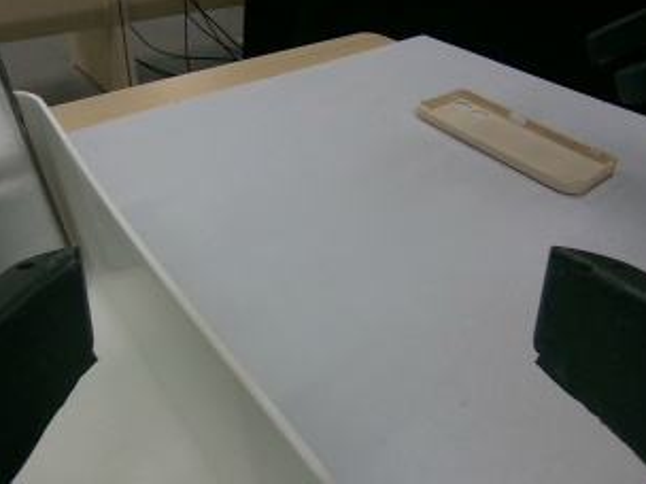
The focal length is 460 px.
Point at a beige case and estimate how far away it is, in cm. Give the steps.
Pixel: (562, 162)
Endpoints: (423, 100), (602, 180)
Size in the image = √((602 - 423)² + (180 - 100)²) = 196 px
Real size ≈ 17.1 cm
Depth = focal length · real size / size in the image = 460 · 17.1 / 196 = 40.1 cm
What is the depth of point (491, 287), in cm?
29.4
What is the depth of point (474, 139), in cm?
41.6
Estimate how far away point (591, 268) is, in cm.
7.8
